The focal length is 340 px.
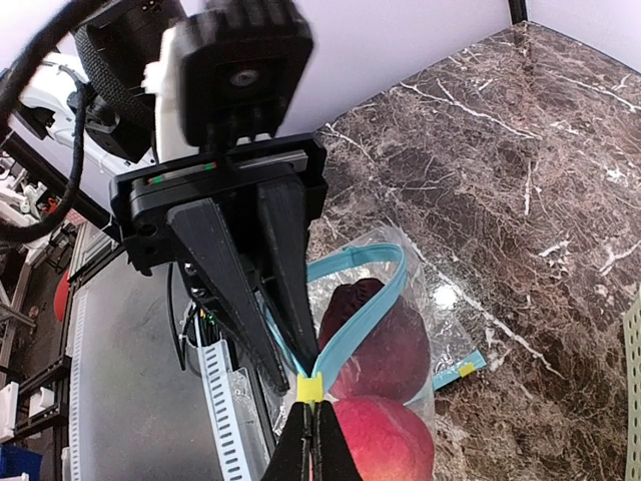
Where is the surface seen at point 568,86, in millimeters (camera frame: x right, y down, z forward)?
(406, -243, 397)

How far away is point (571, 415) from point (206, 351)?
1.423 ft

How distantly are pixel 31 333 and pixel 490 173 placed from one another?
144.27 inches

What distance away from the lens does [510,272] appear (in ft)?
1.041

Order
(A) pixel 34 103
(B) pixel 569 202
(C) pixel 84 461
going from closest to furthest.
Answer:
(A) pixel 34 103, (B) pixel 569 202, (C) pixel 84 461

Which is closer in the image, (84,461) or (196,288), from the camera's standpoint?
(196,288)

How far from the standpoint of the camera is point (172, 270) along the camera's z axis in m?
0.567

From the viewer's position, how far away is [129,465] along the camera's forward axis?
1.257 ft

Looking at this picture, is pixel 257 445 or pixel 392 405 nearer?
pixel 392 405

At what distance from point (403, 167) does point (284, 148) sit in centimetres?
34.0

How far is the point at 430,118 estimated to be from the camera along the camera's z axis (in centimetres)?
49.2

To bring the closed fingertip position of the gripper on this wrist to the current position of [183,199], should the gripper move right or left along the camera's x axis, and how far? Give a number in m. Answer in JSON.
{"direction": "left", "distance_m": 0.050}

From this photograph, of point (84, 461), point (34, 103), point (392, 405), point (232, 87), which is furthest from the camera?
point (84, 461)

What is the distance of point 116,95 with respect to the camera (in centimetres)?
16.0

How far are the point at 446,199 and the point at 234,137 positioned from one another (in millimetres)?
351

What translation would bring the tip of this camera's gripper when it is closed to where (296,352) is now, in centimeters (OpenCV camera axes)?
(-0.6, -1.1, 2.7)

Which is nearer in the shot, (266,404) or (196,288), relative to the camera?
(196,288)

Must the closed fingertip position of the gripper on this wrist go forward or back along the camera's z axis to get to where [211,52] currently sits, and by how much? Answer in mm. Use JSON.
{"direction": "back", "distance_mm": 21}

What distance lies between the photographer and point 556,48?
45.0cm

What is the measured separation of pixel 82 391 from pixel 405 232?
638mm

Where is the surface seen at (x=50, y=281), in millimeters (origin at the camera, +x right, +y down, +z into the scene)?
(-2599, 398, 2732)

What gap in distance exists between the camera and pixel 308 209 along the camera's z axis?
0.184 m

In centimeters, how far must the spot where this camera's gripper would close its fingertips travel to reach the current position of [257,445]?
30.2

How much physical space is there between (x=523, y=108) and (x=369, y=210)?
288 mm

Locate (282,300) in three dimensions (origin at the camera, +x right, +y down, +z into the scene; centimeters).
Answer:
(-1.1, 2.2, 12.7)

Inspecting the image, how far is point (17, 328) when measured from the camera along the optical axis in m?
2.407

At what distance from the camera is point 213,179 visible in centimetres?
13.4
